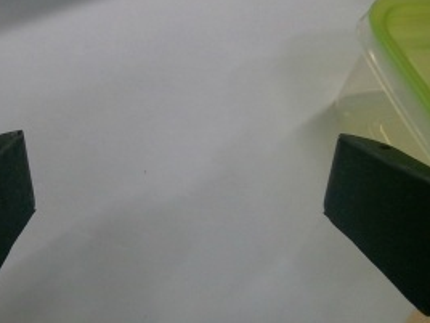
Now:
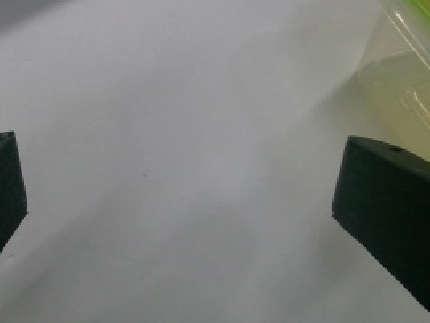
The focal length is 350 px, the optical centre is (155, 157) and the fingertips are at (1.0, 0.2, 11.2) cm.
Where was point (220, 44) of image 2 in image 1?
[220, 61]
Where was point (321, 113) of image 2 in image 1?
[303, 134]
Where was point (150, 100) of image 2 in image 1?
[153, 104]
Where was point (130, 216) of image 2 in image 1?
[130, 210]
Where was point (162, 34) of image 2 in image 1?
[169, 45]
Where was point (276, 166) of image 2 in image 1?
[263, 176]
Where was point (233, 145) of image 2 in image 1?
[226, 153]
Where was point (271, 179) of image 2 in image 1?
[259, 186]
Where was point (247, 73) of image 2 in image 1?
[242, 91]
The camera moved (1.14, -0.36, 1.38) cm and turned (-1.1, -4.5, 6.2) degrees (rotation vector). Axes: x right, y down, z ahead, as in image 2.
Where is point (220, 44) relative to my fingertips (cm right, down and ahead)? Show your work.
Match in image 1: (220, 61)
Lens distortion: small
Without the rotation = (220, 61) rotated by (1.1, 4.5, -6.2) degrees = (238, 44)
Shift in x = 238 - 220 = 18 px
Pixels from centre = 238 - 155 = 83 px
Depth = (focal length · move right - pixels from centre · move ahead) / shift = (350 · 1.14 - 83 · 1.38) / 18 = (399 - 114.54) / 18 = 284.46 / 18 = 15.8 cm
Right of the camera = (x - centre x) · depth / focal length = (220 - 155) · 15.8 / 350 = 2.9 cm
Down from the camera = (y - centre y) · depth / focal length = (44 - 157) · 15.8 / 350 = -5.1 cm
From the fingertips = (right, down, depth) - fingertips = (2.9, -5.1, 15.8) - (1.0, 0.2, 11.2) = (1.9, -5.3, 4.6) cm
Between the fingers? no
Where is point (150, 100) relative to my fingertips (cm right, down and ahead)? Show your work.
Match in image 1: (153, 104)
Lens distortion: small
Without the rotation = (153, 104) rotated by (1.1, 4.5, -6.2) degrees = (174, 96)
Shift in x = 174 - 150 = 24 px
Pixels from centre = 174 - 155 = 19 px
Depth = (focal length · move right - pixels from centre · move ahead) / shift = (350 · 1.14 - 19 · 1.38) / 24 = (399 - 26.22) / 24 = 372.78 / 24 = 15.5 cm
Right of the camera = (x - centre x) · depth / focal length = (150 - 155) · 15.5 / 350 = -0.2 cm
Down from the camera = (y - centre y) · depth / focal length = (100 - 157) · 15.5 / 350 = -2.5 cm
From the fingertips = (right, down, depth) - fingertips = (-0.2, -2.5, 15.5) - (1.0, 0.2, 11.2) = (-1.2, -2.7, 4.3) cm
Between the fingers? no
